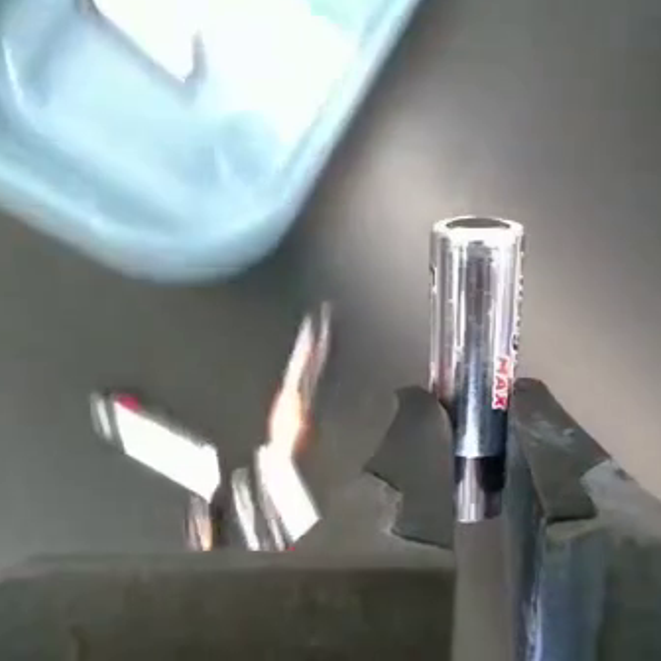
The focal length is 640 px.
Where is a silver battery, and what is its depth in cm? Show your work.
Position in the image: (477, 244)
Endpoints: (477, 217), (477, 520)
Size in the image = 520 - 217 = 303 px
Physical size ≈ 4.2 cm
Depth = focal length * physical size / size in the image = 640 * 4.2 / 303 = 8.9 cm
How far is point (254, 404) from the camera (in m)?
0.234
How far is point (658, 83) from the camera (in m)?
0.242
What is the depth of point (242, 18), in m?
0.226
